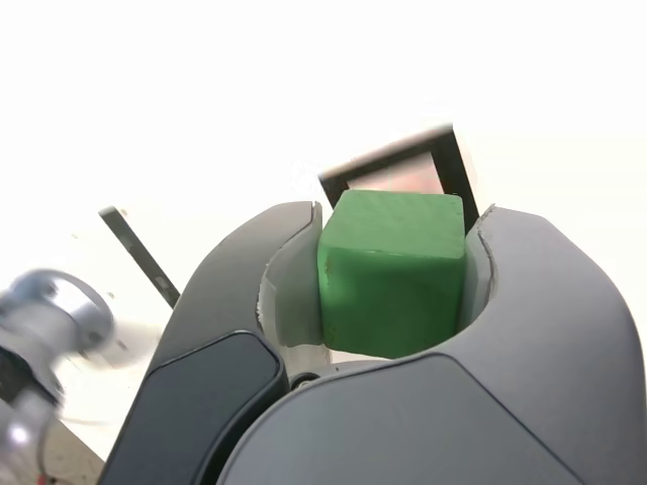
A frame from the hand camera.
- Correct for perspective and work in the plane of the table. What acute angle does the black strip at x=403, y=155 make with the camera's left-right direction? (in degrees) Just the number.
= 24
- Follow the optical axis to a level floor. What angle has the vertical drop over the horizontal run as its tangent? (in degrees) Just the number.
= 58
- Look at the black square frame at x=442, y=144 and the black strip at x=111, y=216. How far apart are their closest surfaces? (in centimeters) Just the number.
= 17
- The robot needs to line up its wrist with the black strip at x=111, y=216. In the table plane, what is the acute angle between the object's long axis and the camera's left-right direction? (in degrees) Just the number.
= 64
